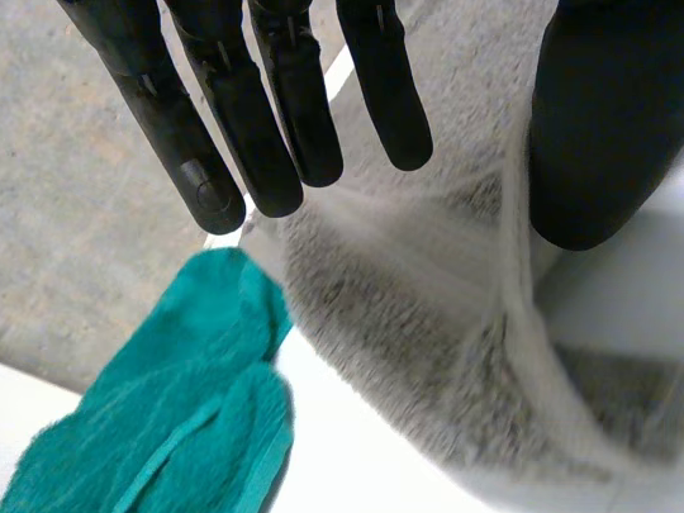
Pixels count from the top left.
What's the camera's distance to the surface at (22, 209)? roughly 20.7 inches
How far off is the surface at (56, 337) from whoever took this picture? roughly 22.2 inches
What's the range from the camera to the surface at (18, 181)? roughly 20.5 inches
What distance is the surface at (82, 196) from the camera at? roughly 21.4 inches
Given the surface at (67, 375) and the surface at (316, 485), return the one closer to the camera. the surface at (316, 485)
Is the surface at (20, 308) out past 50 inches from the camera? nope
